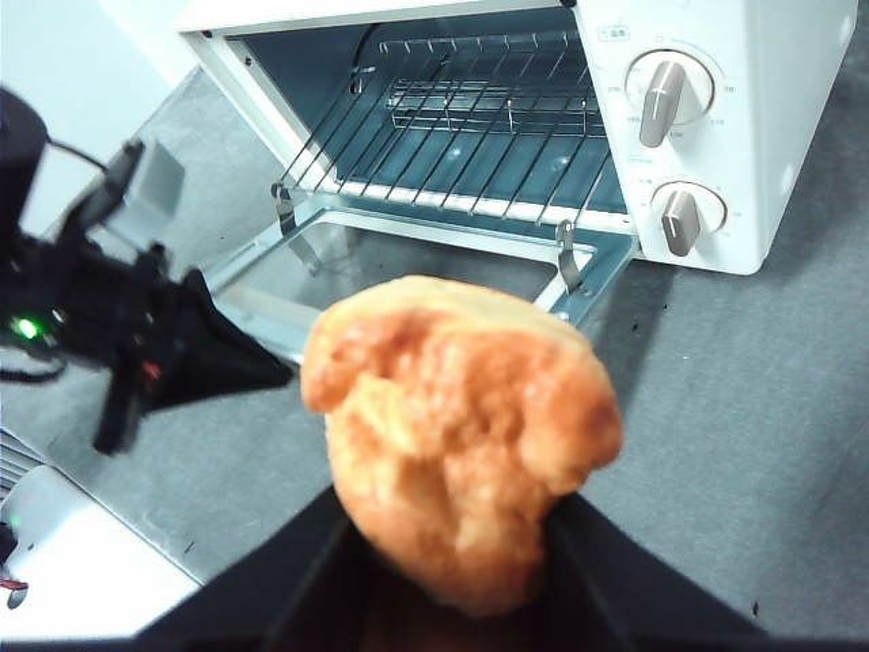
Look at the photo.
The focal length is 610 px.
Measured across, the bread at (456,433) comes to 1.7 inches.
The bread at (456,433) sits 3.3 inches from the camera.
